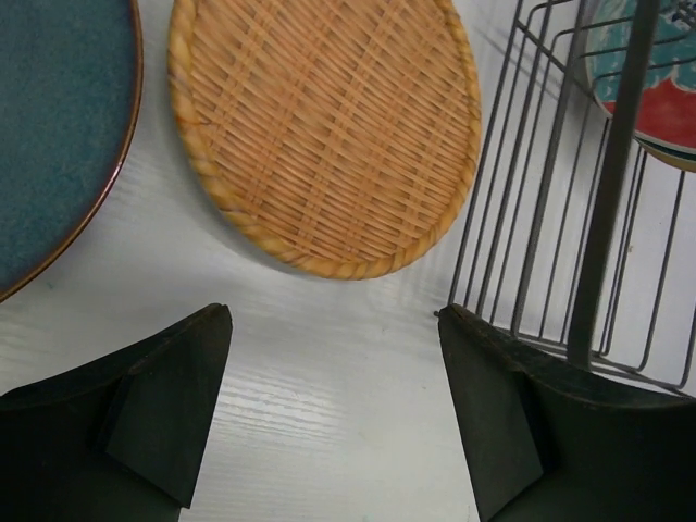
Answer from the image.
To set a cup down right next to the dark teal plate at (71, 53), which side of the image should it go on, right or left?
Left
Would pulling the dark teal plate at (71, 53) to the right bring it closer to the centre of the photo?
Yes
